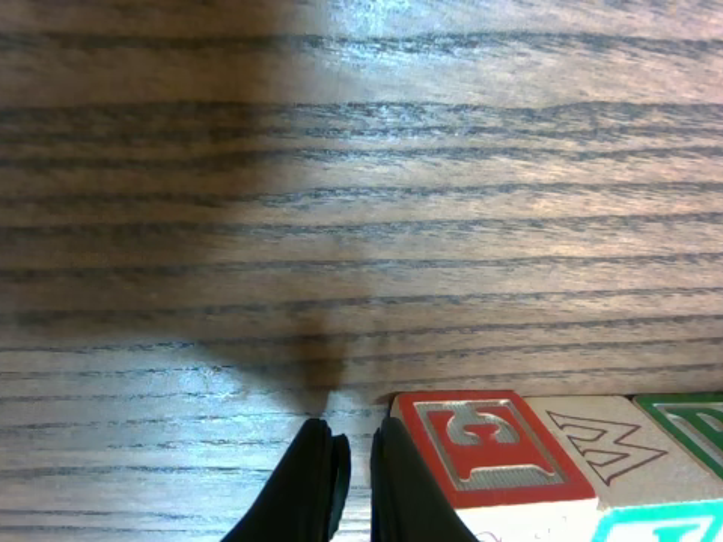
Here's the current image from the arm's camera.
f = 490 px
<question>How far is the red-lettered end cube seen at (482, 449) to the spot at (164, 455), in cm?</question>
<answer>6.4cm</answer>
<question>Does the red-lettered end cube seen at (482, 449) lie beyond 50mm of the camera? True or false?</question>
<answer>True.</answer>
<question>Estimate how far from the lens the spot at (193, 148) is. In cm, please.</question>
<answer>The spot at (193, 148) sits about 7.5cm away.</answer>
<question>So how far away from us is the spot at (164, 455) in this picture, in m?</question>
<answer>0.099m from the camera.</answer>
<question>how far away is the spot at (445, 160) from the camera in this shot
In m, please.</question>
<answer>The camera is 0.085m from the spot at (445, 160).</answer>
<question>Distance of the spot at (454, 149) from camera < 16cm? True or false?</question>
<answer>True.</answer>
